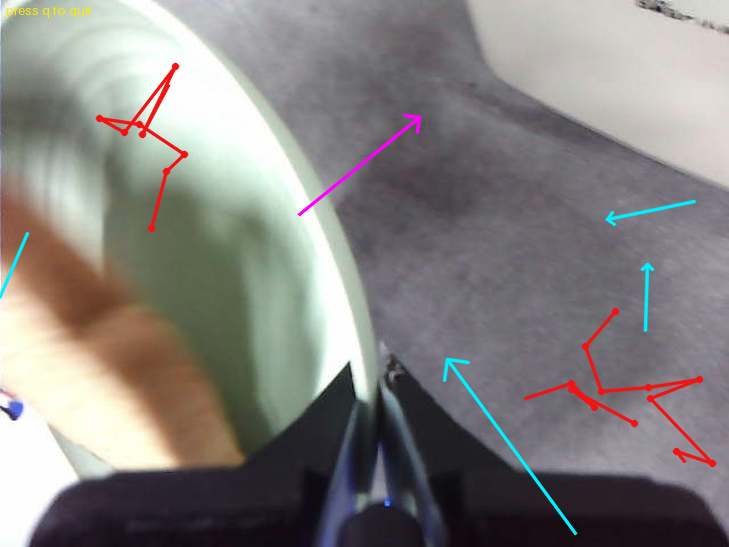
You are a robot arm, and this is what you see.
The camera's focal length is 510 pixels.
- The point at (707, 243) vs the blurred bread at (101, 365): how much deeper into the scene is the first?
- 3.3 in
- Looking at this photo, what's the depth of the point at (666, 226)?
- 10.0 in
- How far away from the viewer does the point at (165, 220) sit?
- 7.0 in
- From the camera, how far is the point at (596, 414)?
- 9.8 in
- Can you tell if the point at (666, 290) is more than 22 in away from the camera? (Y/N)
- N
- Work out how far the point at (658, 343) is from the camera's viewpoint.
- 9.6 in
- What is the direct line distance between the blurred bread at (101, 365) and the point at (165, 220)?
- 2.0 in
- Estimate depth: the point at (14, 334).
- 6.3 in
